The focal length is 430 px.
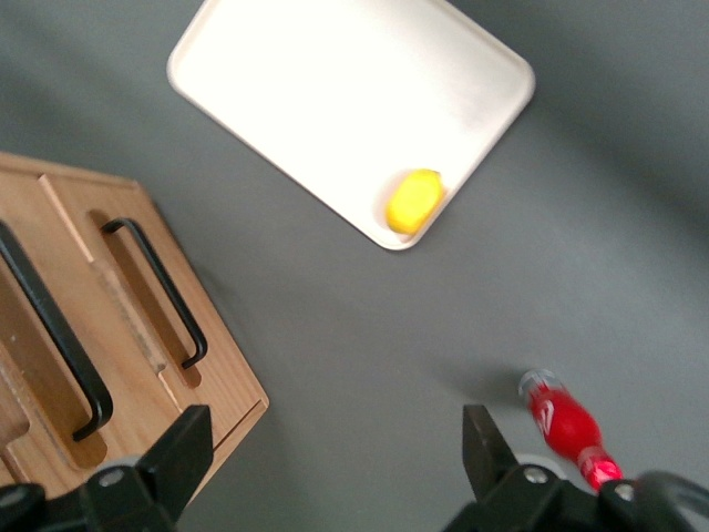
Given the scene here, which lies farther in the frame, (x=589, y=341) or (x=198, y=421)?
(x=589, y=341)

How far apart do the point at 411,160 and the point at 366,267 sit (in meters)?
0.143

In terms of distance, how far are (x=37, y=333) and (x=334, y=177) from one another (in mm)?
340

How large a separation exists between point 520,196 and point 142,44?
20.17 inches

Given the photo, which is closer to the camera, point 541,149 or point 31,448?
point 31,448

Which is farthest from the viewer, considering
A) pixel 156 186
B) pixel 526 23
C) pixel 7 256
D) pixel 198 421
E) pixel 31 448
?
pixel 156 186

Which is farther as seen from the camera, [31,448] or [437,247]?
[437,247]

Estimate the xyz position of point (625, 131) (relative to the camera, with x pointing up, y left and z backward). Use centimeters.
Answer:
(15.7, -30.7, -48.9)

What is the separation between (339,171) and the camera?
20.79 inches

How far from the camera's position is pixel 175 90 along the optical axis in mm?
543

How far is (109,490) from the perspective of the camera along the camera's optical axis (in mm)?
91

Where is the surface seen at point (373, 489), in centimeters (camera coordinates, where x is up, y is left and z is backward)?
(-29.7, -1.9, -56.6)

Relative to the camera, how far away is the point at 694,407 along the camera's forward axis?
509 mm

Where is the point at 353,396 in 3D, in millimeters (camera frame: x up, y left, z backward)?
(-169, 7, -557)

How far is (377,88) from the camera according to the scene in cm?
51.4

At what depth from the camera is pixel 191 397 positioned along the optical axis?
427mm

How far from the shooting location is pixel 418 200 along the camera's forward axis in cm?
47.9

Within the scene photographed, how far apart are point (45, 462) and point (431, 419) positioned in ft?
1.348

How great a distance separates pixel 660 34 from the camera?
47.6 cm

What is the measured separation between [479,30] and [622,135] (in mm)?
206

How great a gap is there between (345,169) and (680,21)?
0.409 metres

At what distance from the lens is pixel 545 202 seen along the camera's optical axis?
0.507 meters

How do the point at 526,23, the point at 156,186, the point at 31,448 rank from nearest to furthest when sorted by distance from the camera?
the point at 31,448
the point at 526,23
the point at 156,186
